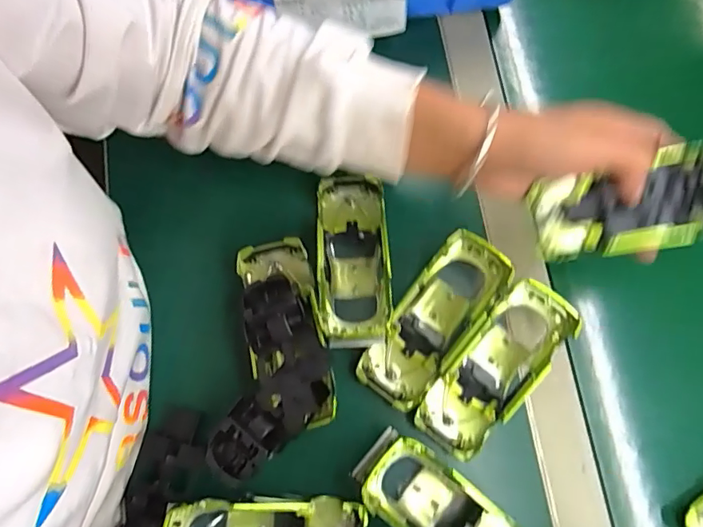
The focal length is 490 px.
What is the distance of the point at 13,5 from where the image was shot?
230 mm

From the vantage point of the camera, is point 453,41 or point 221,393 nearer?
point 221,393

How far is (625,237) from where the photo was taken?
0.32 metres

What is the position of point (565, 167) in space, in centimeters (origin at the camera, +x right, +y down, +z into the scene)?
(13.3, -6.0, 30.7)

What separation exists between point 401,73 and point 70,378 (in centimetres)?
26.3

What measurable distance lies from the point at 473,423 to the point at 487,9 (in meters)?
0.36

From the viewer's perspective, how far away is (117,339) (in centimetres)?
31.8

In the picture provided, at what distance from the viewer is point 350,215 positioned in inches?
15.62

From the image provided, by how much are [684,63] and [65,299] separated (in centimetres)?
63.0

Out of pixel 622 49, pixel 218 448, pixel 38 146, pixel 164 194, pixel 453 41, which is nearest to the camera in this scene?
pixel 38 146

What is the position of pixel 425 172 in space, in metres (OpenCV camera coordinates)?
(0.050, -0.062, 0.335)

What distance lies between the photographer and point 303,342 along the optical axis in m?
0.34

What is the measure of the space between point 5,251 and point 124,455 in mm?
172

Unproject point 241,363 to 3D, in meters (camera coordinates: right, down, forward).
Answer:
(-0.086, 0.079, 0.386)

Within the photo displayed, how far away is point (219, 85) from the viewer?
31.7cm

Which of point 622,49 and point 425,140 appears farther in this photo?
point 622,49

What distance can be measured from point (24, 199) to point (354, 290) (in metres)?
0.22

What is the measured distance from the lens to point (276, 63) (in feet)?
1.01

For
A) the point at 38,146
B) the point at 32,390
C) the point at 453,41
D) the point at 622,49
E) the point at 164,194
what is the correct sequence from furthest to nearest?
1. the point at 622,49
2. the point at 453,41
3. the point at 164,194
4. the point at 38,146
5. the point at 32,390

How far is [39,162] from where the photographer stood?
0.842 ft

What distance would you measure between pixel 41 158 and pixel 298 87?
150 mm

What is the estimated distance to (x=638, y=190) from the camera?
0.30 meters

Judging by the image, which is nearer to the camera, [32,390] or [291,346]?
[32,390]
